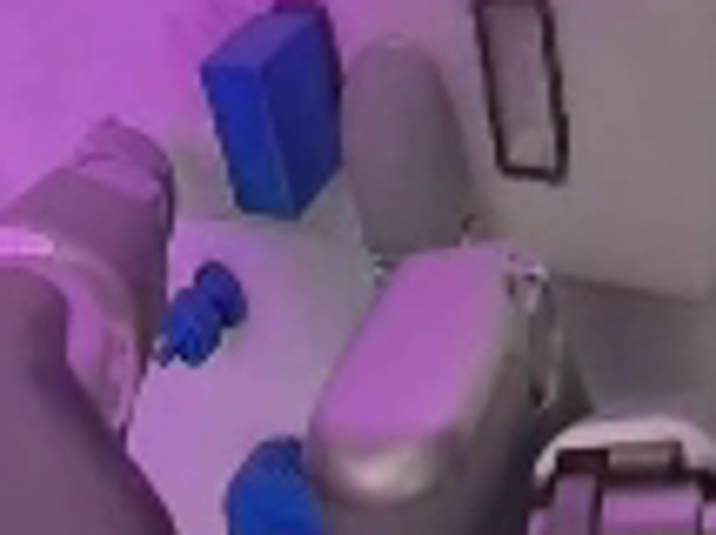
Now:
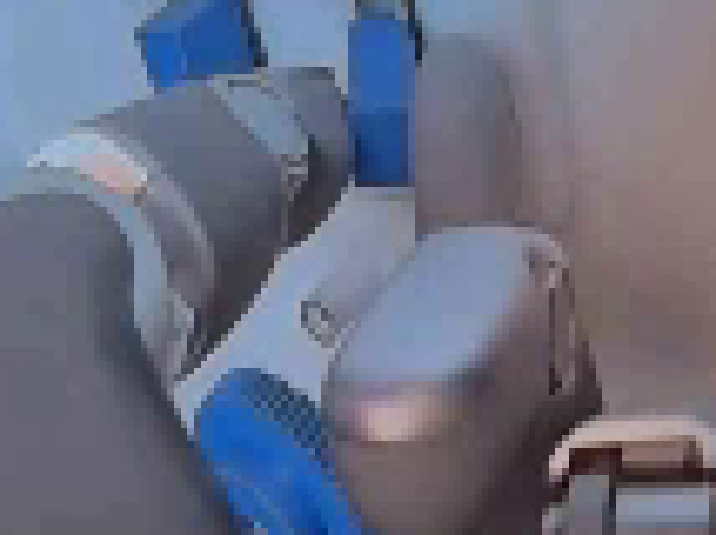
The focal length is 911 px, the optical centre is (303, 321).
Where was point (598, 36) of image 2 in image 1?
out of view
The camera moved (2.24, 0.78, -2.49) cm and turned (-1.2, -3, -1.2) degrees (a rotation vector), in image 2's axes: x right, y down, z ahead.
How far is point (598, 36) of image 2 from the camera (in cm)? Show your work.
In image 1: out of view, so can't triangulate
Estimated depth ≈ 12.7 cm
